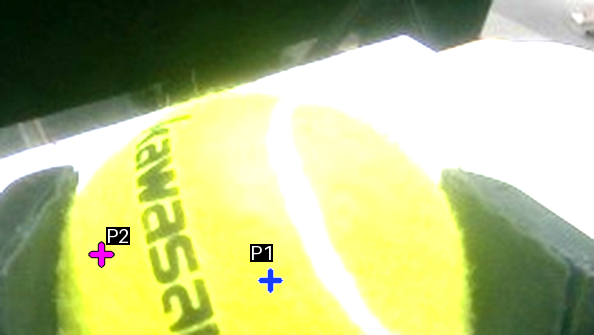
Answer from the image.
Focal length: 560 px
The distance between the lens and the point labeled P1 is 0.060 metres.
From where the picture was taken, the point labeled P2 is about 0.065 metres away.
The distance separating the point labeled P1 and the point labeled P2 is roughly 0.022 metres.
